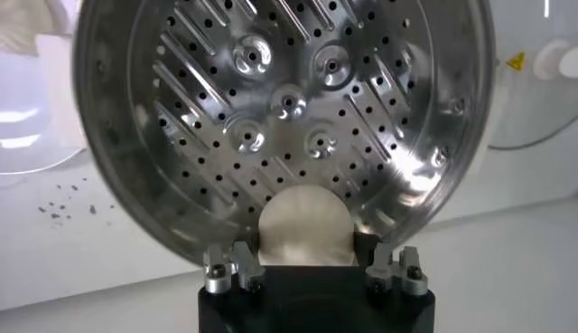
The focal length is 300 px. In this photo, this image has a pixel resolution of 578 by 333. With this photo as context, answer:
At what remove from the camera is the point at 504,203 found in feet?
1.77

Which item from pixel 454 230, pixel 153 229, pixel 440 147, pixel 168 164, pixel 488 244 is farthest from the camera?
pixel 454 230

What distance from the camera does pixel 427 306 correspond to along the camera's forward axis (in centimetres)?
14.1

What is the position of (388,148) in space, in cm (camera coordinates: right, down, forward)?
(9.8, -1.9, 30.1)

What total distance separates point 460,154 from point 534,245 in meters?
0.36

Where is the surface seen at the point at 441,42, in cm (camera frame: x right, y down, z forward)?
(12.6, -10.5, 24.9)

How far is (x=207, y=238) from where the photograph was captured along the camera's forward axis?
0.28 meters

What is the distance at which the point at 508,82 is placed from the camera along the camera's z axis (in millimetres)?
439

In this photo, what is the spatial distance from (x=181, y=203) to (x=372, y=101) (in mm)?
212

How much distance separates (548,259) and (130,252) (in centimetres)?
65.8

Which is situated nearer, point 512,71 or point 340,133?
point 340,133

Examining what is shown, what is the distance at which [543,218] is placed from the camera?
0.52 meters

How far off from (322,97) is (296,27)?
0.07m

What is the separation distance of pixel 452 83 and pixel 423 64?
0.04m

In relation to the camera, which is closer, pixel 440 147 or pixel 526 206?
pixel 440 147

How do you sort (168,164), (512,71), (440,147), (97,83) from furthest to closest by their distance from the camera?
1. (512,71)
2. (168,164)
3. (440,147)
4. (97,83)

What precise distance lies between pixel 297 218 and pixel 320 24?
165mm

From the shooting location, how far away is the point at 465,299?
0.40 meters

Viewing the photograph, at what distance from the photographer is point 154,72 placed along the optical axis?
0.845 feet

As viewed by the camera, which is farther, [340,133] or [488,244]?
[488,244]

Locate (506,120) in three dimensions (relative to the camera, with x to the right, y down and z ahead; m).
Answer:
(0.342, -0.075, 0.469)

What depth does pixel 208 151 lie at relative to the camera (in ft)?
0.95

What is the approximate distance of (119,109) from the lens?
0.801 feet
